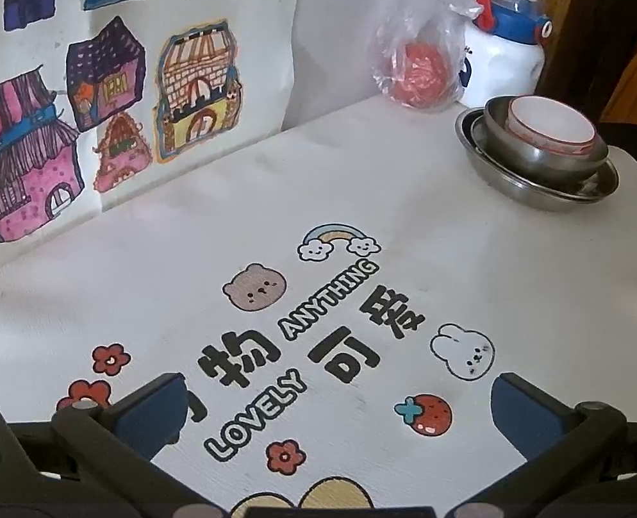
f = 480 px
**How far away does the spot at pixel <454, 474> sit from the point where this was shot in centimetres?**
Approx. 21.8 centimetres

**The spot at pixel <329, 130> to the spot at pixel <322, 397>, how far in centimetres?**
Approx. 27.8 centimetres

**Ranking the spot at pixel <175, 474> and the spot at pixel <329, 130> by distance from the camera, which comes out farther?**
The spot at pixel <329, 130>

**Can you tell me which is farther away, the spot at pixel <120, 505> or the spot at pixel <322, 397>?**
The spot at pixel <322, 397>

